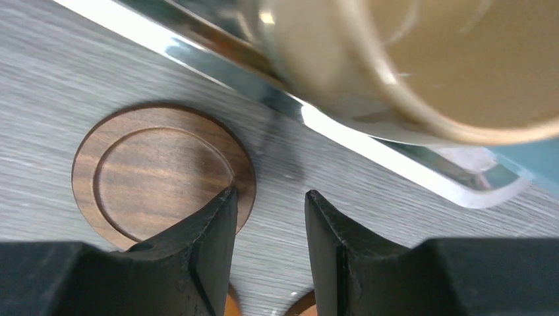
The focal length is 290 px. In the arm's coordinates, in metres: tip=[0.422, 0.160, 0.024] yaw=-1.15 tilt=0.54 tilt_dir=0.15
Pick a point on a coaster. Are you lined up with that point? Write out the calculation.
Coaster: at (161, 156)
Where the gripper would land: (267, 186)
Error right in the picture ≈ -0.052 m
Error up in the picture ≈ 0.022 m
Picture right, in the arm's axes = (cos(yaw), sin(yaw)) = (cos(-1.15), sin(-1.15)) = (0.408, -0.913)
Picture up, in the arm's axes = (-sin(yaw), cos(yaw)) = (0.913, 0.408)
Move = error right × picture right + error up × picture up = -0.052 × (0.408, -0.913) + 0.022 × (0.913, 0.408) = (-0.001, 0.056) m
Goal = tip + move = (0.422, 0.160) + (-0.001, 0.056) = (0.421, 0.216) m
Distance to move = √((-0.001)² + 0.056²) = 0.056 m
Lined up (within 0.02 m)? 0.056 ≥ 0.02, so no
